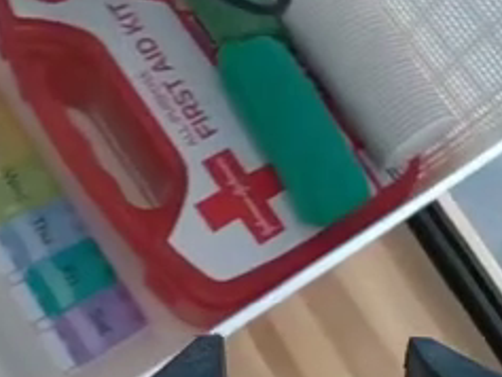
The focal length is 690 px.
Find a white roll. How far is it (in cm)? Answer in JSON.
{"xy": [354, 43], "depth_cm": 38.3}
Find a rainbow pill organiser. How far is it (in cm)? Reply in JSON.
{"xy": [81, 308], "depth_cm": 40.5}
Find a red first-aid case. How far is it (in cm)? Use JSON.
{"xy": [109, 54], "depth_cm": 39.2}
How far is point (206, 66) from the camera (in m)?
0.402
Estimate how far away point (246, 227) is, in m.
0.375
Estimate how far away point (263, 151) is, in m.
0.387
